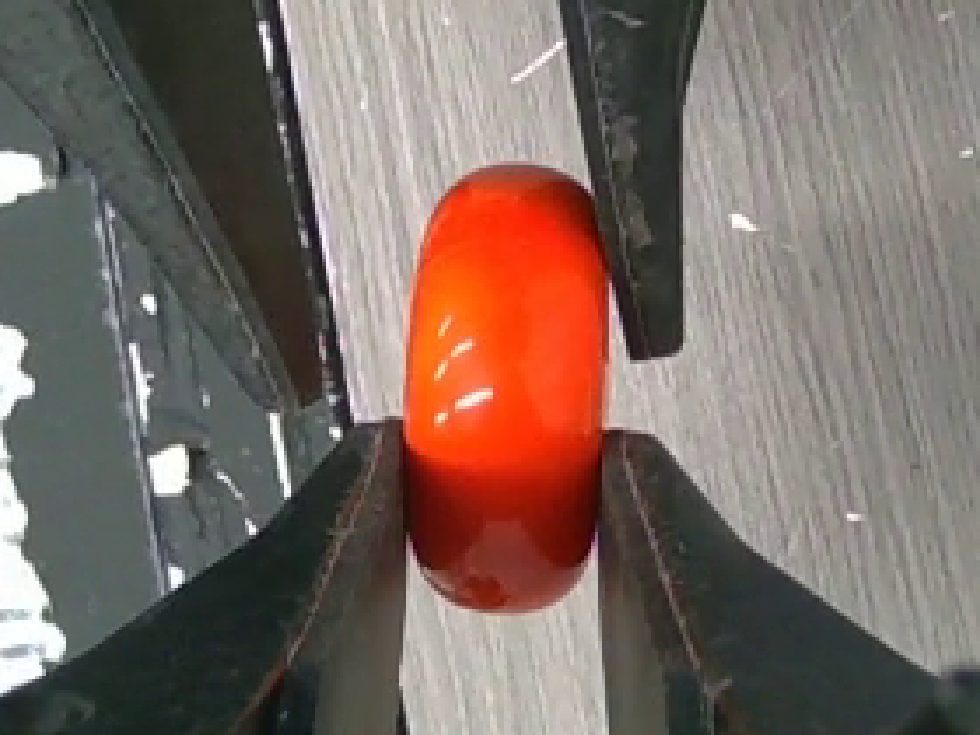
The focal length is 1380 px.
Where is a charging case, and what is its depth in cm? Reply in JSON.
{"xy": [505, 386], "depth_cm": 13.0}
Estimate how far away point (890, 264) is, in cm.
34.2
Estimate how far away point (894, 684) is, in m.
0.08
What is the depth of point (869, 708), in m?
0.07
